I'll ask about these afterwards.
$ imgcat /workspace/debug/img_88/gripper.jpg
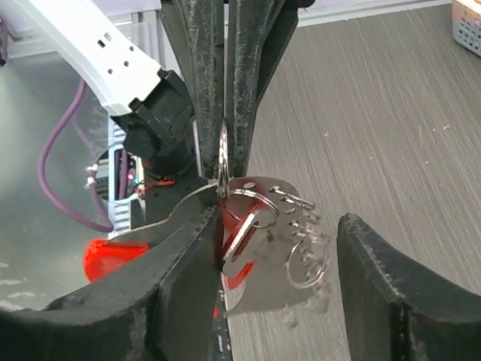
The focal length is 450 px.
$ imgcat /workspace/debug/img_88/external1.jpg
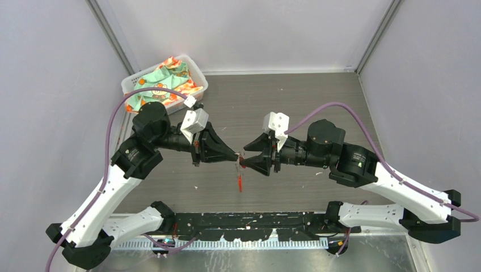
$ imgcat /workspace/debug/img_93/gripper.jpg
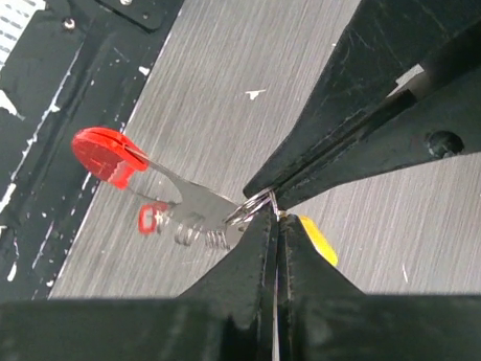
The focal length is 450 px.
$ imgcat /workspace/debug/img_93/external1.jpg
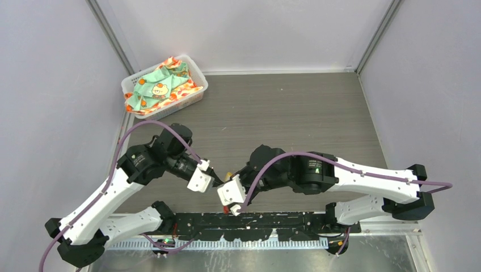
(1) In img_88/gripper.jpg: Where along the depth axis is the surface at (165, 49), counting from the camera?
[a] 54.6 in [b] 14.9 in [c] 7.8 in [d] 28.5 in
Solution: d
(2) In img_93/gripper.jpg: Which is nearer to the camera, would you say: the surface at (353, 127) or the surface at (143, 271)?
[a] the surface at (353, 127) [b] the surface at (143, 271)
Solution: a
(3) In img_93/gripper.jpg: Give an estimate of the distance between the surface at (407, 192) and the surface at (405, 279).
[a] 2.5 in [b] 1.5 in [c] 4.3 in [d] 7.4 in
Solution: c
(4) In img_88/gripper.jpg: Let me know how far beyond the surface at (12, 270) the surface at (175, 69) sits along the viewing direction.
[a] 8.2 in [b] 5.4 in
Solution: b
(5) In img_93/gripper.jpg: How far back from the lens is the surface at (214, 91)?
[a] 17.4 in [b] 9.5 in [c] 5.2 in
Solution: a
